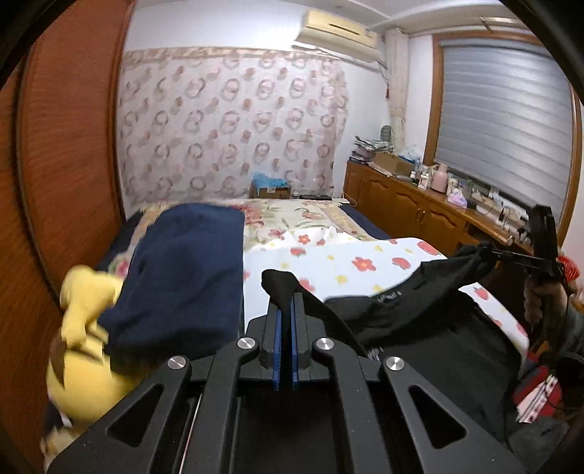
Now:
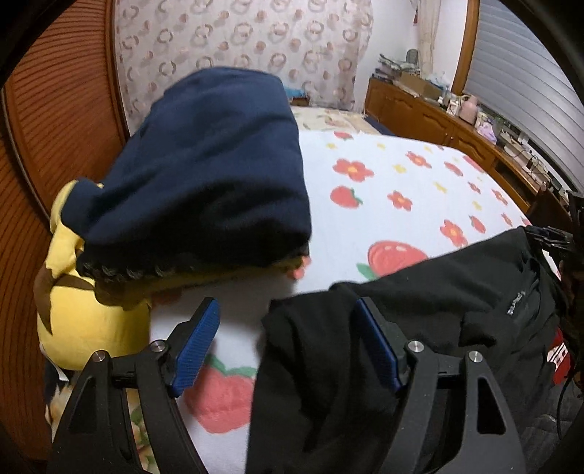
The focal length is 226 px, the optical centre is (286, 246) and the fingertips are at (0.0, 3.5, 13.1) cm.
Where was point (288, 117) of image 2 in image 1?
[235, 269]
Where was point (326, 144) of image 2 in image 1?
[280, 264]
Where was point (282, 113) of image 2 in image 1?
[231, 266]
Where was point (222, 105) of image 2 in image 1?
[191, 261]
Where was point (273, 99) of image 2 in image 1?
[227, 250]
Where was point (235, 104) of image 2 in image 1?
[199, 260]
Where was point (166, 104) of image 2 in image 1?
[157, 239]
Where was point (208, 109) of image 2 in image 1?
[182, 263]
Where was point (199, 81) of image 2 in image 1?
[179, 220]
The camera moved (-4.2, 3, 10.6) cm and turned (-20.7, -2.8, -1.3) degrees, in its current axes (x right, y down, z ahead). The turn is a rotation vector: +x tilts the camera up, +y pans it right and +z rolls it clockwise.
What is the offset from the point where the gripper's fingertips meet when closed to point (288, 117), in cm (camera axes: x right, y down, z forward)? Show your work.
In image 1: (235, 269)
Lens distortion: too large to triangulate
Estimated depth: about 15.6 cm
Right of the camera: about 0.2 cm
Down from the camera: about -10.0 cm
From the fingertips = (right, down, depth) - fingertips = (0.2, -10.0, 15.6) - (0.0, 3.5, 13.1) = (0.2, -13.5, 2.5) cm
Between the fingers? no
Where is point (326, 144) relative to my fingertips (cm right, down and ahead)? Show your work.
In image 1: (280, 264)
Lens distortion: too large to triangulate
Estimated depth: about 29.6 cm
Right of the camera: about 5.6 cm
Down from the camera: about -14.6 cm
From the fingertips = (right, down, depth) - fingertips = (5.6, -14.6, 29.6) - (0.0, 3.5, 13.1) = (5.6, -18.1, 16.5) cm
Between the fingers? no
